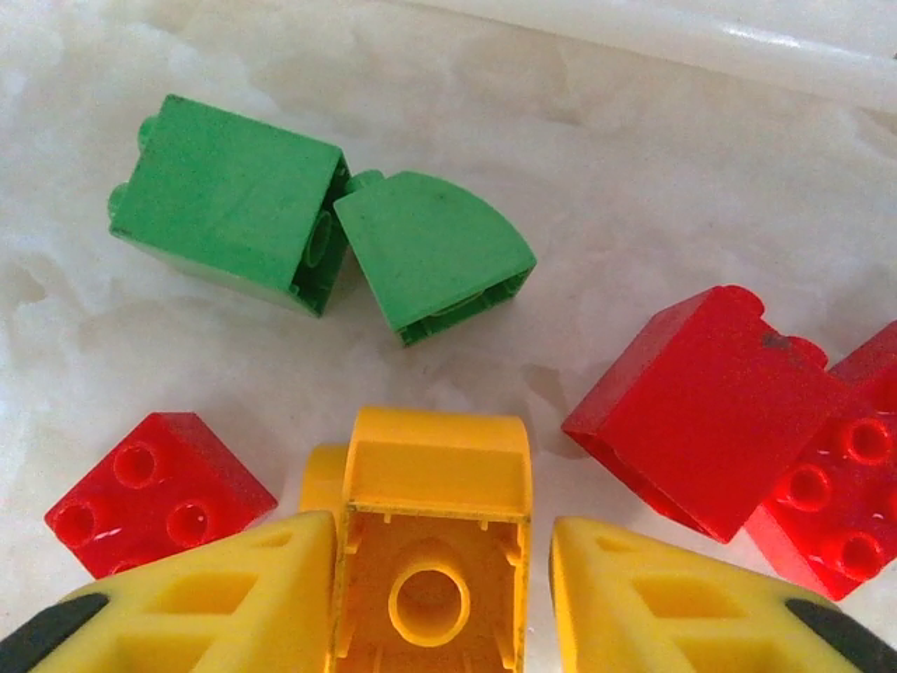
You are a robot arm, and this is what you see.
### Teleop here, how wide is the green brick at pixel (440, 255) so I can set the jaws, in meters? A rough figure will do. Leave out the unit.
0.03

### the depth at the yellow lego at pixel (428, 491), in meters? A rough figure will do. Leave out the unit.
0.08

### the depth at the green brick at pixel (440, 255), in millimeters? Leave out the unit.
107

